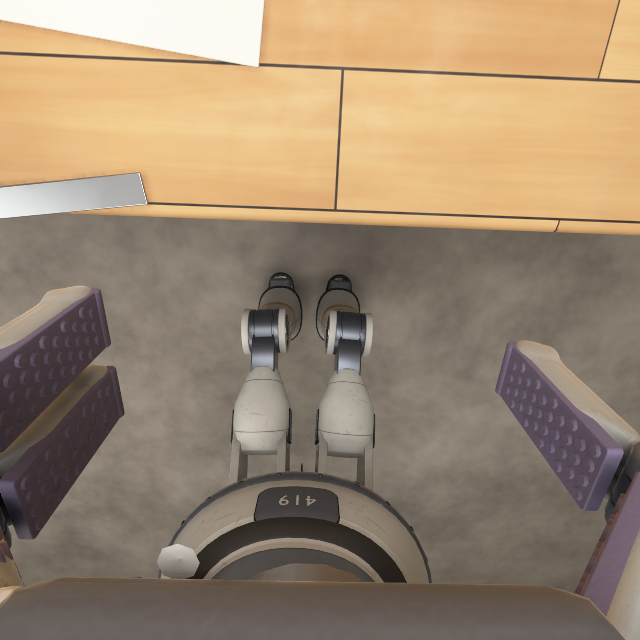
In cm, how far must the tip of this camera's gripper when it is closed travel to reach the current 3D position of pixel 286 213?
30.6

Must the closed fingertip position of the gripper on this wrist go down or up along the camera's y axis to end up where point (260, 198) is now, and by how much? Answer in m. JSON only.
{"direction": "up", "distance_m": 0.130}

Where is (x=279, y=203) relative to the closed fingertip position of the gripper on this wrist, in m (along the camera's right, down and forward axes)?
(-0.036, -0.125, 0.277)

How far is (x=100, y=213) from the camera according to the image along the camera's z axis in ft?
1.367

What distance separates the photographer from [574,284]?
123.5 cm

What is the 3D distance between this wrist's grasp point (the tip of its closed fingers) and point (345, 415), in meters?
0.625

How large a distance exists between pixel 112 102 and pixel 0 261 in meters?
1.104

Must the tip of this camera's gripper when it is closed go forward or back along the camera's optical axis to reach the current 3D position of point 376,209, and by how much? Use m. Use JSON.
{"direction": "forward", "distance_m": 0.280}

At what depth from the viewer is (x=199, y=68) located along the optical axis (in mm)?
362

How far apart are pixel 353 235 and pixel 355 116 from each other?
0.800m

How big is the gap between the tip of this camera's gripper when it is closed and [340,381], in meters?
0.659

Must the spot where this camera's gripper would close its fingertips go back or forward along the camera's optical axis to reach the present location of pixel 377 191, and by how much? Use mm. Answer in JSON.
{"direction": "forward", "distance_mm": 273}

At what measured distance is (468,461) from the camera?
151.6cm

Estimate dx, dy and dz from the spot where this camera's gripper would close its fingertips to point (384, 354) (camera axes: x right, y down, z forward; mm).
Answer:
(207, 96, 1199)

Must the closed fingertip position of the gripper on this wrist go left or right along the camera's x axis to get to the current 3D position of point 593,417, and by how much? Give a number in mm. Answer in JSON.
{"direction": "right", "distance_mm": 65}

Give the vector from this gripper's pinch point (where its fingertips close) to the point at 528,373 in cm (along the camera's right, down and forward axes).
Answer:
(6.1, 0.2, -1.5)

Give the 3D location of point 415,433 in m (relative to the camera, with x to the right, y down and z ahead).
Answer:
(0.331, 0.394, 1.463)

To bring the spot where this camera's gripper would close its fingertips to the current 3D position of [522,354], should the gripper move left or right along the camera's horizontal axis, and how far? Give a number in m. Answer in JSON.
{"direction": "right", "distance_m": 0.062}

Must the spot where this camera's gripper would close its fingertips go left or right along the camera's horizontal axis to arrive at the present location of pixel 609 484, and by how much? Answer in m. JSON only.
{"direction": "right", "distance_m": 0.065}

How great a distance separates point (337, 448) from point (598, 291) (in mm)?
988
